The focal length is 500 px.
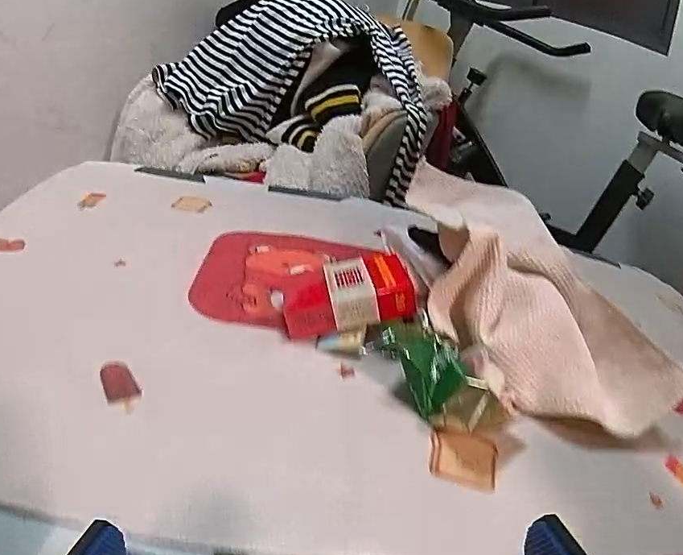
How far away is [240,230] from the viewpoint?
0.49 metres

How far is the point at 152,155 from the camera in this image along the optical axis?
92.1cm

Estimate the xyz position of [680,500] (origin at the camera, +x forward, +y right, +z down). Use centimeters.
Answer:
(25.2, 23.4, 13.5)

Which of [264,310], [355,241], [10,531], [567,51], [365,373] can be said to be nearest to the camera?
[10,531]

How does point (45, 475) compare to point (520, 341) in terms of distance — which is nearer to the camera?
point (45, 475)

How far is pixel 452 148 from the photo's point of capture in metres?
1.28

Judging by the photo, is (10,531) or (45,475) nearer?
(10,531)

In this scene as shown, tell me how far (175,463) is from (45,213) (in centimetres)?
36.9

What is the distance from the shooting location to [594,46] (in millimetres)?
1214

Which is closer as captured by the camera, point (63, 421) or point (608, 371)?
point (63, 421)

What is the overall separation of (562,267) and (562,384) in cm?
10.8

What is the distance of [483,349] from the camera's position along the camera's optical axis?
1.017ft

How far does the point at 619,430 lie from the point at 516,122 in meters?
1.33

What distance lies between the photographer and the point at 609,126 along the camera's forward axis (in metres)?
1.24

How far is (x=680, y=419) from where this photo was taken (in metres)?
0.34

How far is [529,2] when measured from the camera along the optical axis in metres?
1.41

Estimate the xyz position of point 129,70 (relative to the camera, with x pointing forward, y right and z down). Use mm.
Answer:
(1010, -473, -503)

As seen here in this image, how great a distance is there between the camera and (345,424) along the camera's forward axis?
0.879 feet

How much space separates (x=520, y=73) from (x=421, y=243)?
1248 millimetres

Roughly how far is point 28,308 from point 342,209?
1.307ft

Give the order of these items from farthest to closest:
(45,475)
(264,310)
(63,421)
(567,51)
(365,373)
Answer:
(567,51), (264,310), (365,373), (63,421), (45,475)

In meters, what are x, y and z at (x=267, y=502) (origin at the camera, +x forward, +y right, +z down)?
(0.209, -0.034, 0.102)

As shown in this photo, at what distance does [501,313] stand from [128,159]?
2.870 feet
